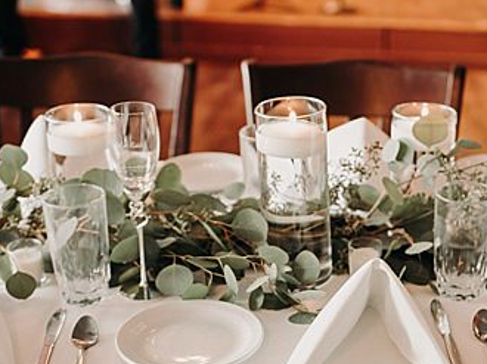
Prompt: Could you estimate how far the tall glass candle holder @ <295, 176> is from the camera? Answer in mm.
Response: 1621 millimetres

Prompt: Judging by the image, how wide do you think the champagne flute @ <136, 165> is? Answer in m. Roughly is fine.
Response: 0.05 metres

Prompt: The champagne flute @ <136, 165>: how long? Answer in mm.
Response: 240 millimetres

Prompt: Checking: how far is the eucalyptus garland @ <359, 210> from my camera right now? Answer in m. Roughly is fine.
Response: 1.75 metres

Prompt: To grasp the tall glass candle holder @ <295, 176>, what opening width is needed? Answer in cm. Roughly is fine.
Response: 8 centimetres

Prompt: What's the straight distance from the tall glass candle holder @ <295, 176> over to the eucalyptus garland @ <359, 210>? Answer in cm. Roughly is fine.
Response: 15 centimetres

